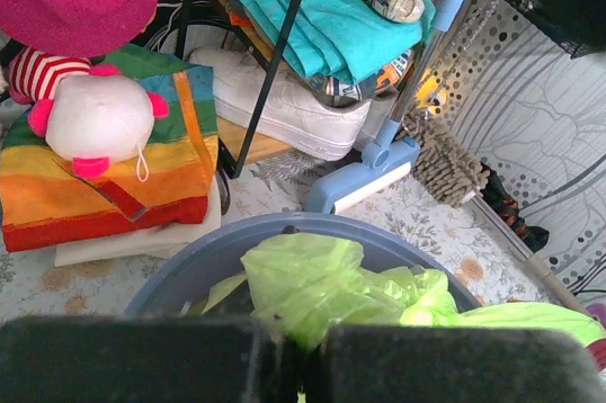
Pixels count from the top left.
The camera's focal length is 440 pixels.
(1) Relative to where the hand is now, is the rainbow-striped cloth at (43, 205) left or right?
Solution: Left
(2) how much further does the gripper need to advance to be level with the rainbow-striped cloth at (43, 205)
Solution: 19.3 cm
